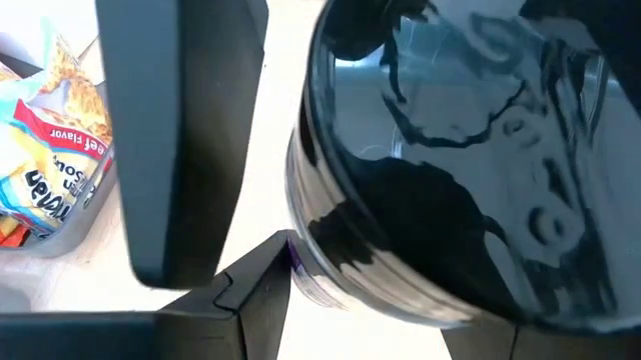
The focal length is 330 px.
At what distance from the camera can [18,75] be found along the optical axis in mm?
233

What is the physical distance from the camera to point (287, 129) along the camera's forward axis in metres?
0.397

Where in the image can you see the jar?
(451, 171)

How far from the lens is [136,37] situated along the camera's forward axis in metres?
0.038

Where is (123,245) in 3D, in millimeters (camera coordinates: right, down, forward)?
(-177, 55, 285)

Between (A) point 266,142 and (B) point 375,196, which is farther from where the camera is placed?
(A) point 266,142

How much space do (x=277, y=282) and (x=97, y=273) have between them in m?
0.262

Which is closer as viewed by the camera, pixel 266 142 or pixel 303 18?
pixel 266 142

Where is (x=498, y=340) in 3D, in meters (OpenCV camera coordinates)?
(0.036, 0.032, 0.065)

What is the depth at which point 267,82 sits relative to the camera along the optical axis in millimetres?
410

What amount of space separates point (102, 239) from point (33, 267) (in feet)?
0.160

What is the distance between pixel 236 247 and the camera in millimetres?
323

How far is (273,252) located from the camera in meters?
0.085

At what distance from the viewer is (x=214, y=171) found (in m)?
0.045

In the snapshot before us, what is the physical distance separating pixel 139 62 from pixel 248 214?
311mm

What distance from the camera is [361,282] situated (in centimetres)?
6.7

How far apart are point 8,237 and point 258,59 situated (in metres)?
0.292

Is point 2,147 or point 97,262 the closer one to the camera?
point 2,147
